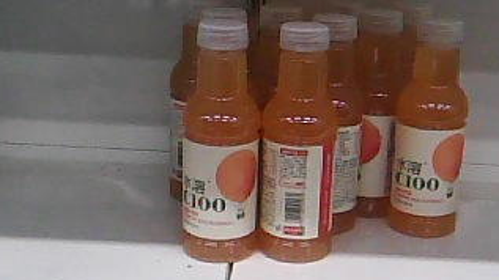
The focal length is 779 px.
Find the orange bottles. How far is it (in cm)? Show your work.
Location: (306, 139)
Edge pixels: (293, 263), (303, 21)
Size in the image = sqrt((303 - 293)**2 + (263 - 21)**2) = 242 px
True size ~ 19.9 cm
Distance = focal length * true size / size in the image = 779 * 19.9 / 242 = 64.1 cm
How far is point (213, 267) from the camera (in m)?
0.64
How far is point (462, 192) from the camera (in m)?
0.83
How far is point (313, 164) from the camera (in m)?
0.62
